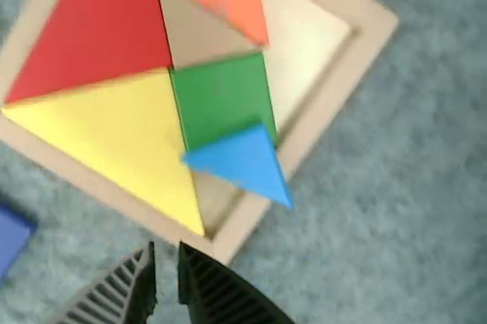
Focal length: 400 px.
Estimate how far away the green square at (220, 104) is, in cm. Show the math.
Actual size ~ 3.5 cm
Edge pixels: (178, 112), (269, 96)
Apparent size = sqrt((269 - 178)**2 + (112 - 96)**2) = 92 px
Depth = focal length * actual size / apparent size = 400 * 3.5 / 92 = 15.2 cm
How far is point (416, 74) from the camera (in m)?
0.15
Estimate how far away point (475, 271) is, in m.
0.17
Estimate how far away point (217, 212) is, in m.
0.17
